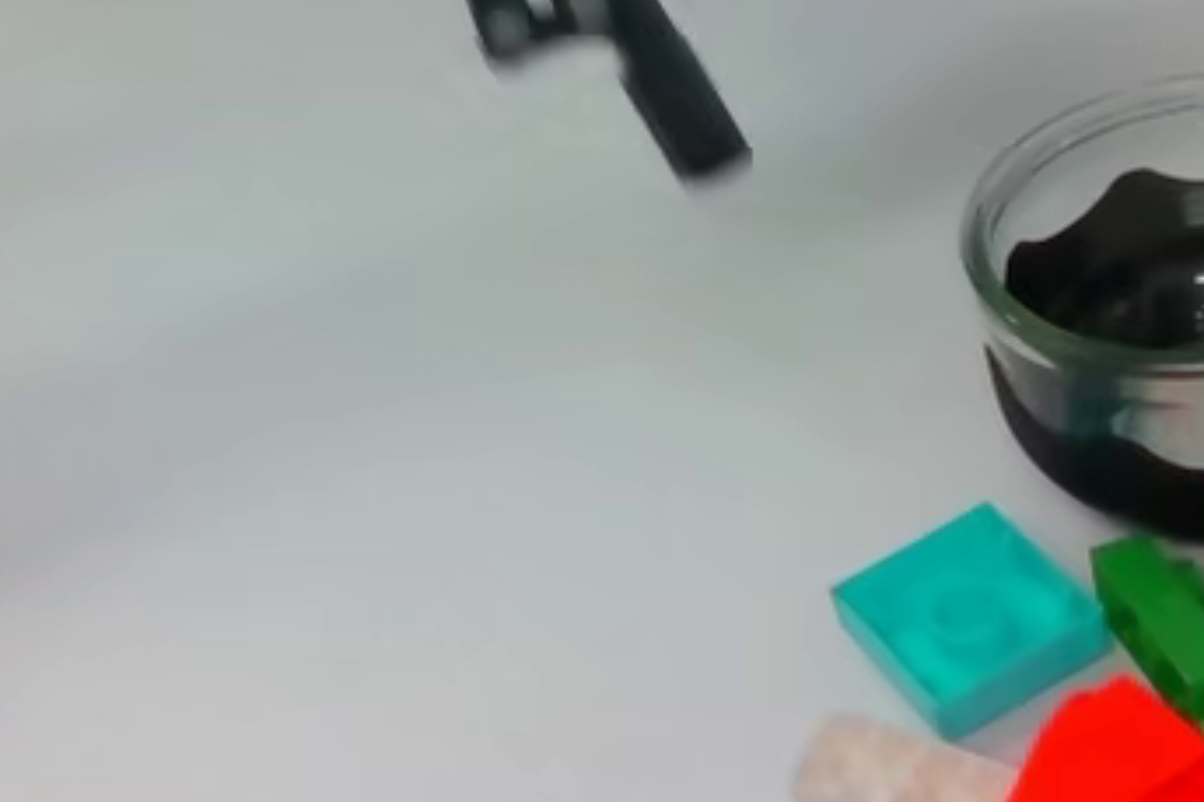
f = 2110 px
need width of the blue block at pixel (971, 621)
I need it in mm. Just the number.
33
How far away does the blue block at pixel (971, 621) sit from the point where this was shot? I need it in mm. Just the number.
340
